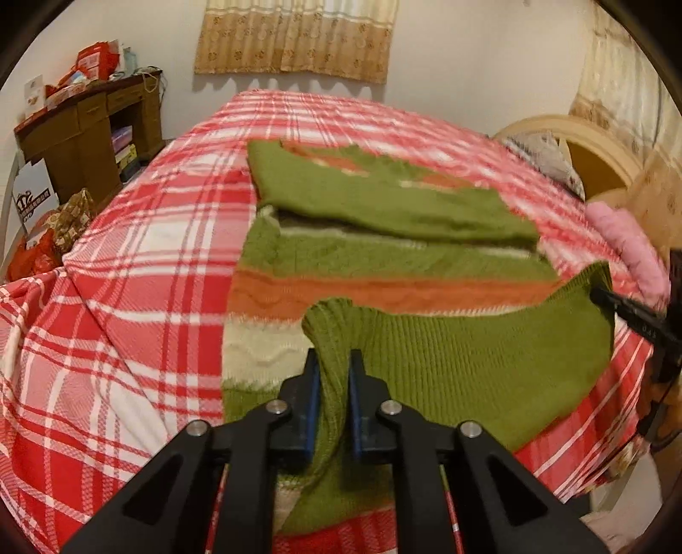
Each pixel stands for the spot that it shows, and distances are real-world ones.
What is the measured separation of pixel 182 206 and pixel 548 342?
0.35 meters

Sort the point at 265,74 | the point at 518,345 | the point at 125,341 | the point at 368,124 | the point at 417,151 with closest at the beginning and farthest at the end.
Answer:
1. the point at 125,341
2. the point at 518,345
3. the point at 417,151
4. the point at 368,124
5. the point at 265,74

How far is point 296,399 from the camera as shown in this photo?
82 millimetres

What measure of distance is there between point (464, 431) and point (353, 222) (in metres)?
0.20

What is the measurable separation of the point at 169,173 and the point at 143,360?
0.26 m

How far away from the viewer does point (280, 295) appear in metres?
0.17

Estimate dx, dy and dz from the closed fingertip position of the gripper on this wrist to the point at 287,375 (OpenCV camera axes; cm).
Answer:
(-2.5, 1.3, 1.1)

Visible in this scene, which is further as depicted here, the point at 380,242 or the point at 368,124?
the point at 368,124

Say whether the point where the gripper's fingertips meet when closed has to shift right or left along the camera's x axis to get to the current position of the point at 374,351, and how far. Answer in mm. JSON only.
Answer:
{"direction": "right", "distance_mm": 22}

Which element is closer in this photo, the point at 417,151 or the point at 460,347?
the point at 460,347

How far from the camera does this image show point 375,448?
64 millimetres

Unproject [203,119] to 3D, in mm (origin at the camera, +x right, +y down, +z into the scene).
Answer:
(-1080, -1423, 1639)

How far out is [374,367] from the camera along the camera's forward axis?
0.12m

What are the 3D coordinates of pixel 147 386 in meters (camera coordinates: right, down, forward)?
(-0.106, 0.055, 0.114)

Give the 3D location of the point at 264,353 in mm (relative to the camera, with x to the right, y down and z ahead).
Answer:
(-39, 37, 145)

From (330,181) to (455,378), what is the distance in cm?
23.2

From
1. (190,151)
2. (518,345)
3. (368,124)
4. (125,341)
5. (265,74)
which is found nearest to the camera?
(125,341)

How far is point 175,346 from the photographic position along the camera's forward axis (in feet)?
0.45

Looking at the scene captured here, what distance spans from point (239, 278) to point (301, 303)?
45 millimetres

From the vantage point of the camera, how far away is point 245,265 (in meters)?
0.17

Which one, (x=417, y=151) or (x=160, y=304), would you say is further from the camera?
(x=417, y=151)

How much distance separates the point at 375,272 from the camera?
8.16 inches

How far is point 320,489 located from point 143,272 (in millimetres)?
188

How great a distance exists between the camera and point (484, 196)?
375 mm

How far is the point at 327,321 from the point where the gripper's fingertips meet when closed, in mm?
20

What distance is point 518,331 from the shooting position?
157 millimetres

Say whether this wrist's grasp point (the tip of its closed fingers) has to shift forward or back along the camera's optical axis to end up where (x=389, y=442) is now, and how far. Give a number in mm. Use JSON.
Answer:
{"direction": "back", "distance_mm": 65}
